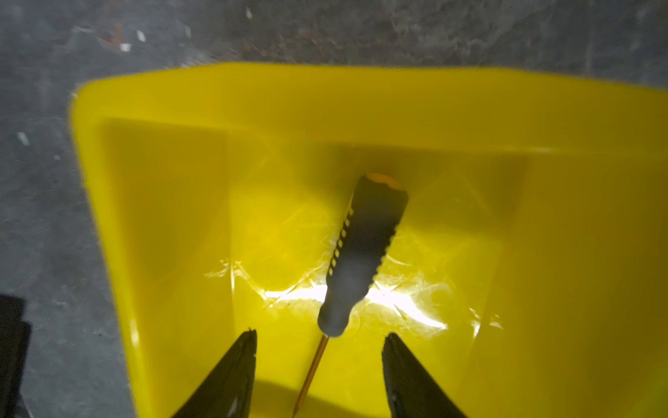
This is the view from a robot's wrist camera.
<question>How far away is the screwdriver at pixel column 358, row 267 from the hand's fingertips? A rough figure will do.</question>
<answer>4cm from the fingertips.</answer>
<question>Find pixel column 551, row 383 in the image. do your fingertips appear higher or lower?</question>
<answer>The fingertips are higher in the image.</answer>
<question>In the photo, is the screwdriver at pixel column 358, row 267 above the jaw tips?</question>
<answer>Yes.</answer>
